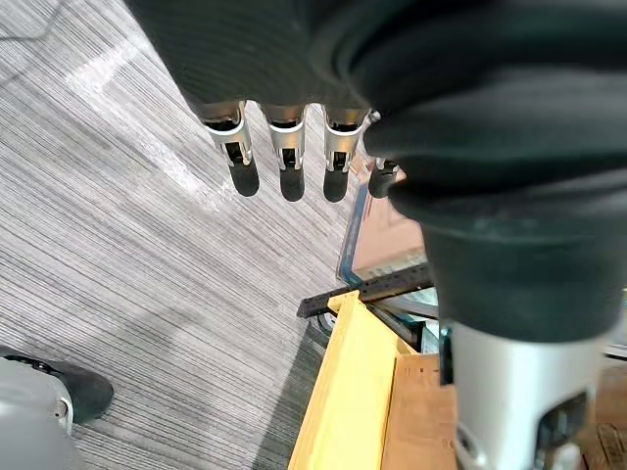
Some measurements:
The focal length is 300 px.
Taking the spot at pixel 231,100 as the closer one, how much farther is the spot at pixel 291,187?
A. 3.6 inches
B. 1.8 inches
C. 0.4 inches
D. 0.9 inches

A. 3.6 inches

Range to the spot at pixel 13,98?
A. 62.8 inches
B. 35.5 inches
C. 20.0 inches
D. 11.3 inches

C. 20.0 inches

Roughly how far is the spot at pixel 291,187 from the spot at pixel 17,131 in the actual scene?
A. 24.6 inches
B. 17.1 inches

A. 24.6 inches

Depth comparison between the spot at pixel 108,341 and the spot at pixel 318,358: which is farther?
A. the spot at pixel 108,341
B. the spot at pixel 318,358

B. the spot at pixel 318,358

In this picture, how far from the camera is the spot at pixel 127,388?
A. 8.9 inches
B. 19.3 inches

B. 19.3 inches

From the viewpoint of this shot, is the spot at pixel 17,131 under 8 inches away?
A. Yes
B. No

B. No

